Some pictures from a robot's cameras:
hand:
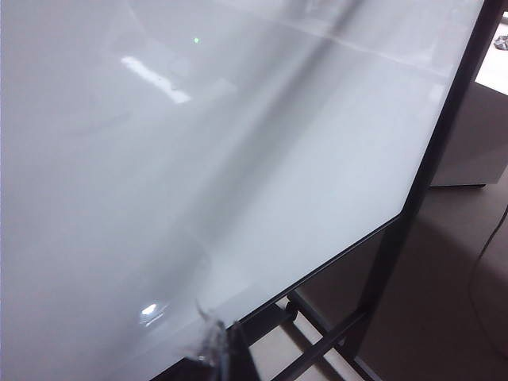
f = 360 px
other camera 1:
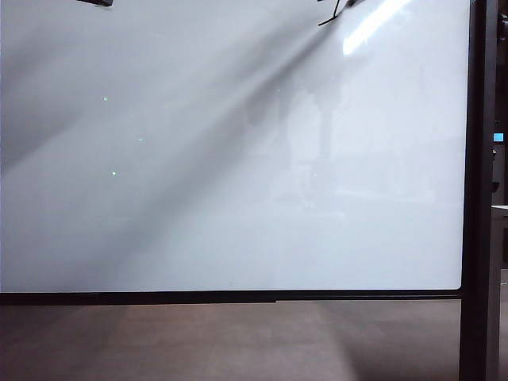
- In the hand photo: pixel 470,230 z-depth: 61.9 inches
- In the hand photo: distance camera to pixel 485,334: 47.4 inches
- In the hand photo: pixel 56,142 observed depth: 9.1 inches
